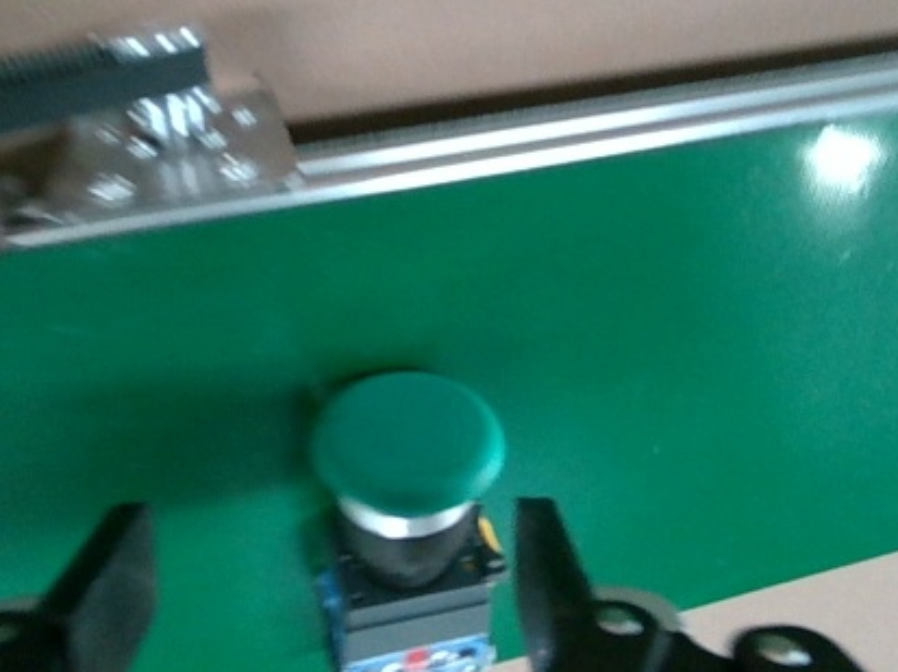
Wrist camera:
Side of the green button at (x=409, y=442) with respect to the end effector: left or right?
Right for the green button at (x=409, y=442).
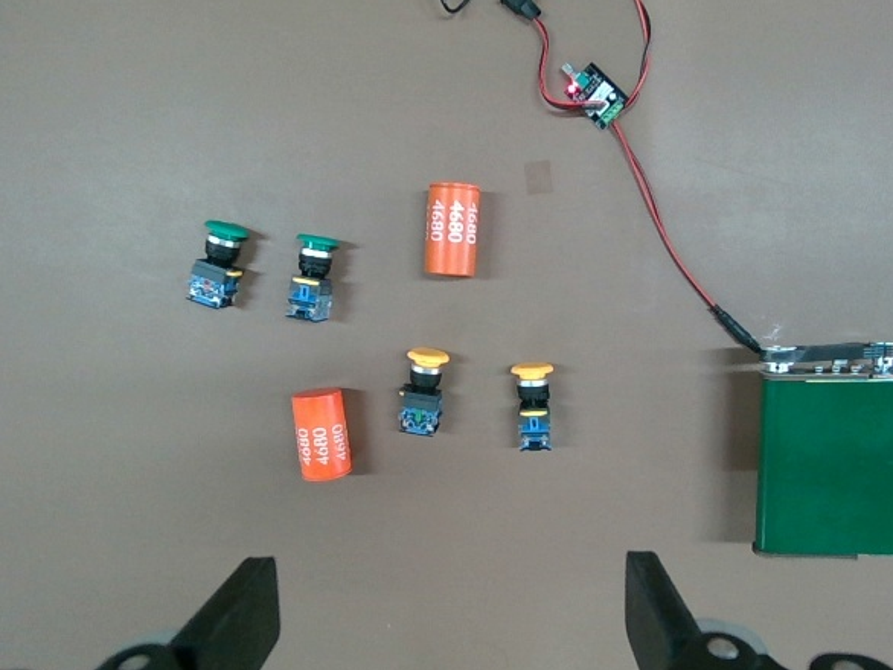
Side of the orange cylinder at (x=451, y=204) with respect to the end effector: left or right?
Left for the orange cylinder at (x=451, y=204).
